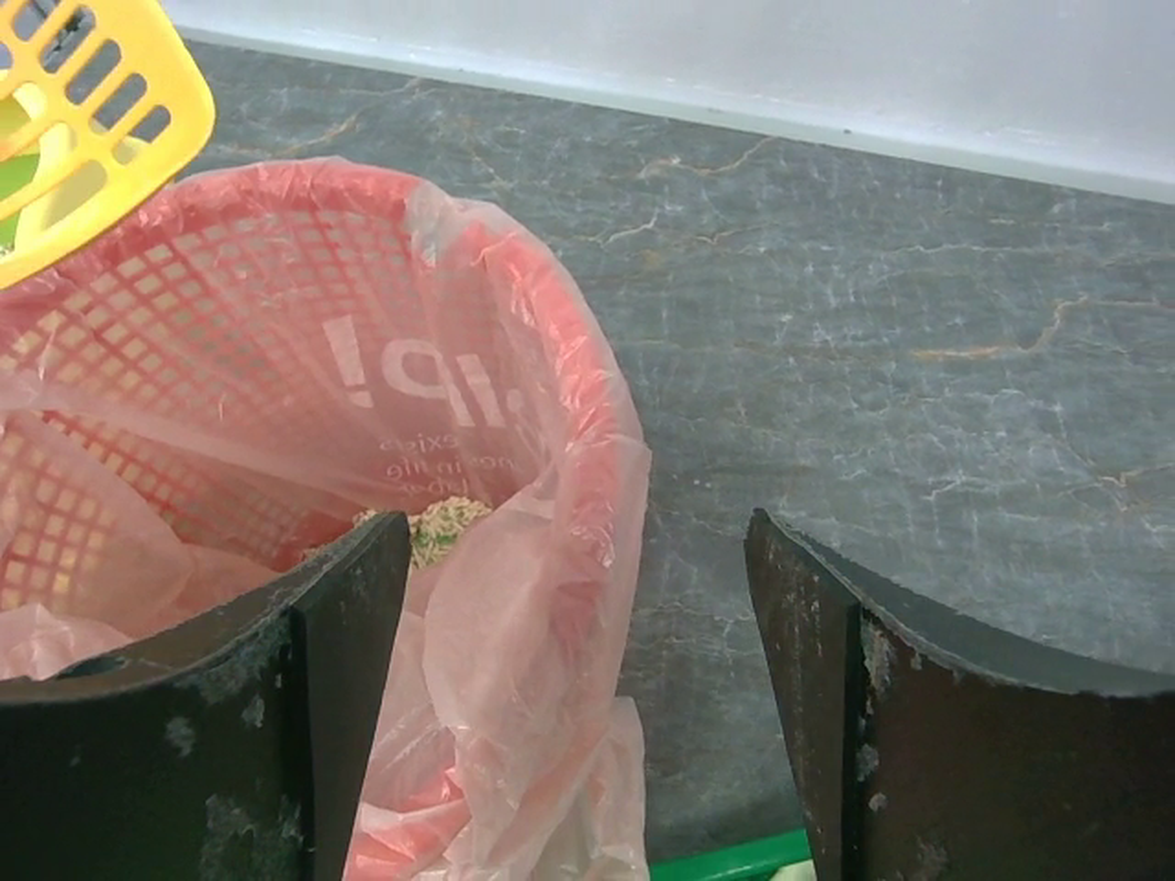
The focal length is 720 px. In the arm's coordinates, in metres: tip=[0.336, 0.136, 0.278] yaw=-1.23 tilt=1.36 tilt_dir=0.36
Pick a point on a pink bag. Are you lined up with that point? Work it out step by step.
Pink bag: at (296, 347)
Where the gripper would land if lowered straight down: (589, 578)
Offset right in the image ~ -0.136 m
Offset up in the image ~ 0.133 m
Image right, in the arm's axes = (cos(yaw), sin(yaw)) = (cos(-1.23), sin(-1.23)) = (0.334, -0.942)
Image up, in the arm's axes = (-sin(yaw), cos(yaw)) = (0.942, 0.334)
Move = offset right * image right + offset up * image up = -0.136 * (0.334, -0.942) + 0.133 * (0.942, 0.334) = (0.080, 0.173) m
New position = tip + move = (0.336, 0.136) + (0.080, 0.173) = (0.416, 0.309) m
Length of the move = sqrt(0.080**2 + 0.173**2) = 0.191 m
Lined up (within 0.02 m)? 0.191 >= 0.02, so no
